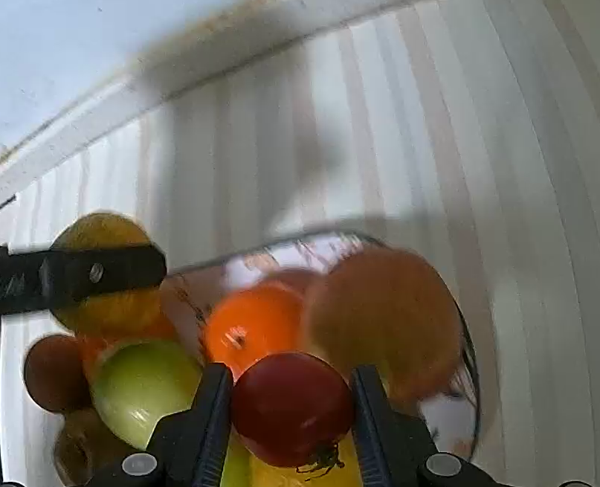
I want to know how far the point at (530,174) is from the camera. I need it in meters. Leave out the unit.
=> 0.214
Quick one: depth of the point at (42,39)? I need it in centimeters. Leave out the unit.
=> 27.9
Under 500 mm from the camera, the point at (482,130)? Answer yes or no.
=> yes
